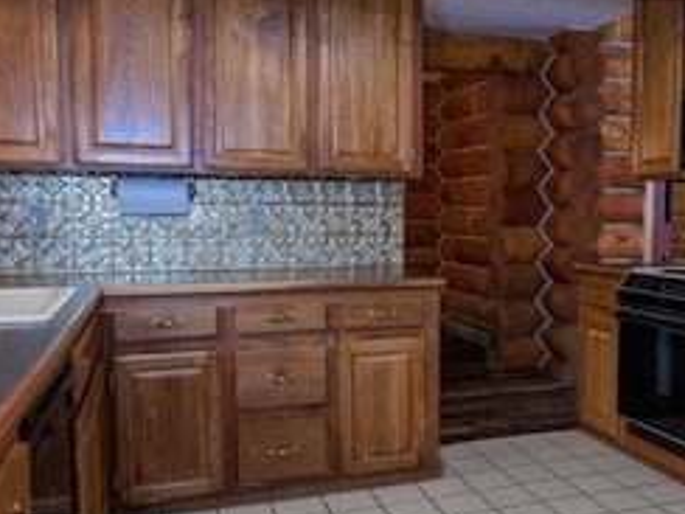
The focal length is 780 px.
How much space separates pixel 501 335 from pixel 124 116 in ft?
10.2

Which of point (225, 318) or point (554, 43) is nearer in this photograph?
point (225, 318)

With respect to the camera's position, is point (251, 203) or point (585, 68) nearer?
point (251, 203)

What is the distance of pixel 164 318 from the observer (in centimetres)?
297

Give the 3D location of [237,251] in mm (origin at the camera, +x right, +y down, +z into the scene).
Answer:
(-440, -16, 3606)

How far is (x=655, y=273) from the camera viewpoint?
125 inches

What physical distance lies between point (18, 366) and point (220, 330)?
5.28 feet

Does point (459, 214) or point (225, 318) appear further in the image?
point (459, 214)

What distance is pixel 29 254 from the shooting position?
3426 millimetres

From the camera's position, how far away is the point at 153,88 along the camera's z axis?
3.26m

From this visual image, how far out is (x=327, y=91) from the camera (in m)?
3.41

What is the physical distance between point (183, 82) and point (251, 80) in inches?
10.3

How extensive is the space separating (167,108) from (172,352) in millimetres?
981

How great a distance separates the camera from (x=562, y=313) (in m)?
5.22

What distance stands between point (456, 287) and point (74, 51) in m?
3.96

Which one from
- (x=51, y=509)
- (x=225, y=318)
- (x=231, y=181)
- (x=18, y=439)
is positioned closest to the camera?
(x=18, y=439)

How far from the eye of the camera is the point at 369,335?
10.4ft

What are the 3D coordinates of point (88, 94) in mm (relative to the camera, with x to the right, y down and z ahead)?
(-934, -610, 3210)

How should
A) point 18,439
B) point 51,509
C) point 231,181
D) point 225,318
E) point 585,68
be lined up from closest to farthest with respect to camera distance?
point 18,439 → point 51,509 → point 225,318 → point 231,181 → point 585,68

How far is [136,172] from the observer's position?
11.1ft

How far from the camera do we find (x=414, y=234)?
23.1ft

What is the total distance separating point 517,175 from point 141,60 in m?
2.96

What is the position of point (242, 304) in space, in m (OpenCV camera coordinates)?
(-0.35, 0.19, 3.04)
